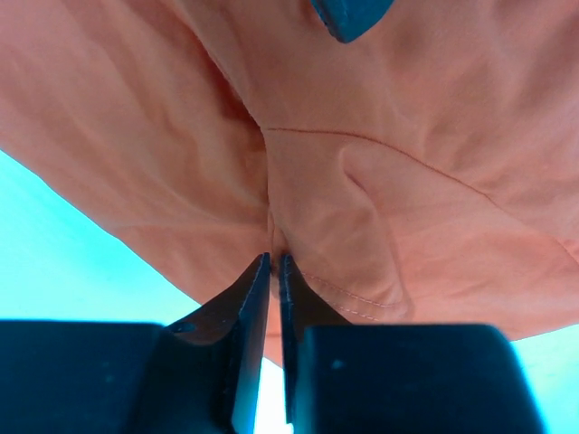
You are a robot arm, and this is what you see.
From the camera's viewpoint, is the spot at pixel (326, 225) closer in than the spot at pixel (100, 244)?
Yes

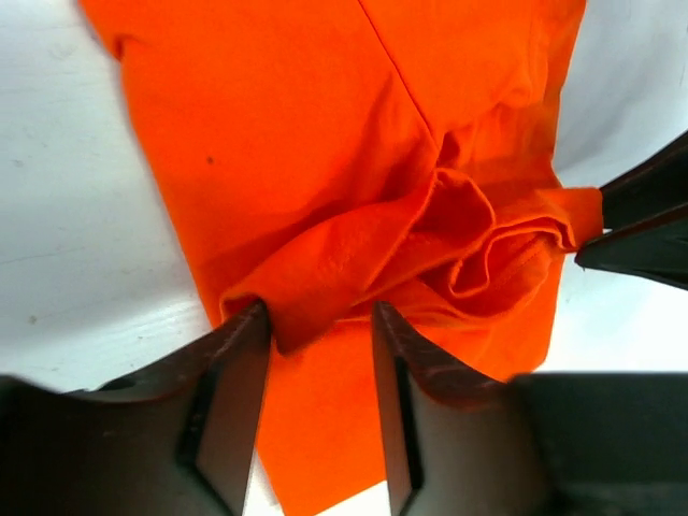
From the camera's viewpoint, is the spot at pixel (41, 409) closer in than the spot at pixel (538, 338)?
Yes

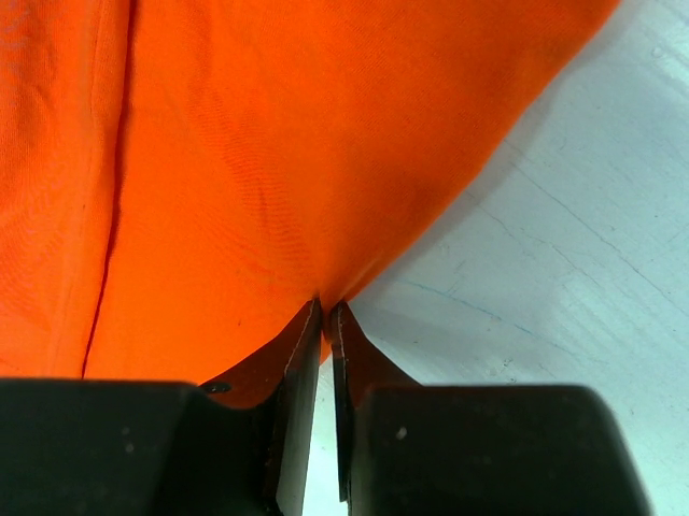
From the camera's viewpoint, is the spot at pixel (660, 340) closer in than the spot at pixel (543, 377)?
Yes

